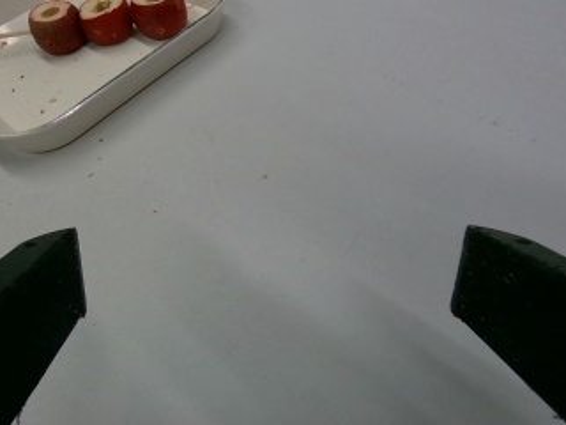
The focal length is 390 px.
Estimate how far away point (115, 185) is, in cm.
16.5
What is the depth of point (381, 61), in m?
0.19
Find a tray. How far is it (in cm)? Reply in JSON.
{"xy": [27, 98], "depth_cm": 20.4}
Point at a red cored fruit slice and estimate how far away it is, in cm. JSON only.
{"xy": [165, 22], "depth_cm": 20.7}
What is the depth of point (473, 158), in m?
0.15
